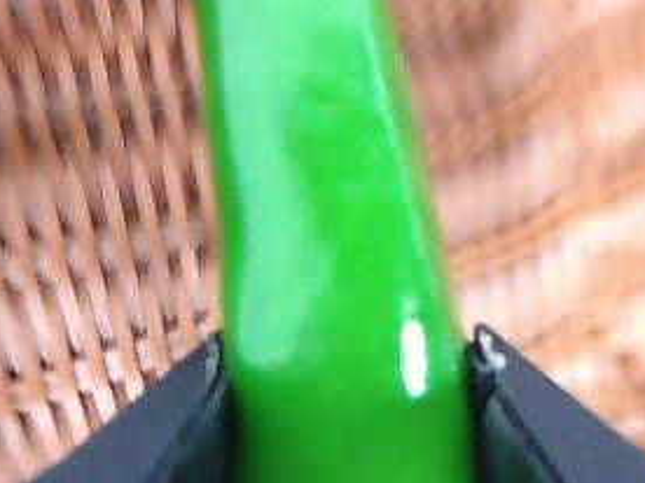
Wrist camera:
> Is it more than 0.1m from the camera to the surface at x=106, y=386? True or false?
True.
